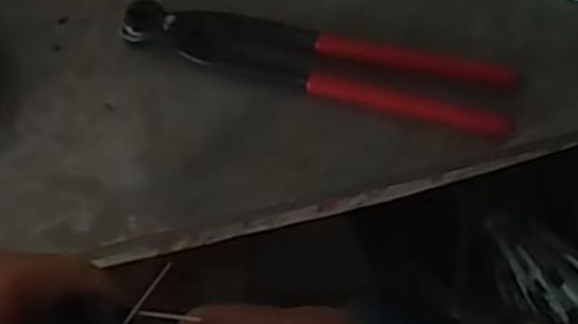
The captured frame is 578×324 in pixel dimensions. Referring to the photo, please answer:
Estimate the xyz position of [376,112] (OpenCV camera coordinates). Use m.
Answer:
(0.043, -0.024, 0.397)

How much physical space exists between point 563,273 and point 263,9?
860mm

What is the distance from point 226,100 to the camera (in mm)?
406

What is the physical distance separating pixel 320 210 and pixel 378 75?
0.074 m

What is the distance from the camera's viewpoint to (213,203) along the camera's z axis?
0.380m

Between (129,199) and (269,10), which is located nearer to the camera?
(129,199)

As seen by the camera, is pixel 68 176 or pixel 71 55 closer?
pixel 68 176

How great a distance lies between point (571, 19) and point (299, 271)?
751mm

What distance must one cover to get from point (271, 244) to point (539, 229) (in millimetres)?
393

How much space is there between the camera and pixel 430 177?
0.409 metres

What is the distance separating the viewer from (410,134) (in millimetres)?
397

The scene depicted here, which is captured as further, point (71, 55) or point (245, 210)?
point (71, 55)

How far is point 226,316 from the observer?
26.2cm

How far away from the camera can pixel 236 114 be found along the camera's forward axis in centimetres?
39.9

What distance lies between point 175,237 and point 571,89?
0.706ft

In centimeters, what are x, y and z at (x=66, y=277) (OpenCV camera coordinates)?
(-5.9, 3.1, 21.4)

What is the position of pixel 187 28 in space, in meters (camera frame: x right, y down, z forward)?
(-0.054, -0.071, 0.428)

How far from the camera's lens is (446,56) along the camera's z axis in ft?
1.392

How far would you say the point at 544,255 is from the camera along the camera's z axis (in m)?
1.161

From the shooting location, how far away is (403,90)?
404 millimetres

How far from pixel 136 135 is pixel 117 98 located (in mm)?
25
